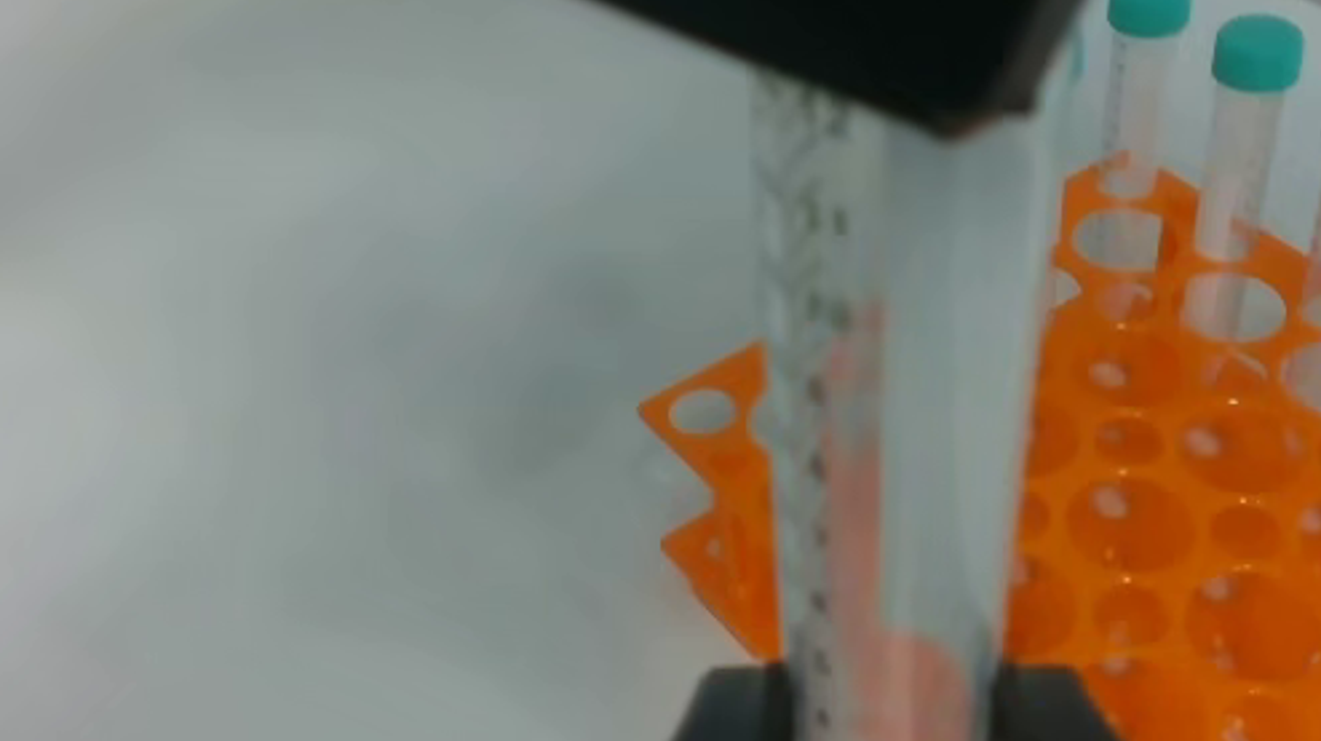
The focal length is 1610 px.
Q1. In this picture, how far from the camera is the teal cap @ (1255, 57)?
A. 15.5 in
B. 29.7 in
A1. A

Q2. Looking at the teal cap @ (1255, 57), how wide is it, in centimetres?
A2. 2.1 cm

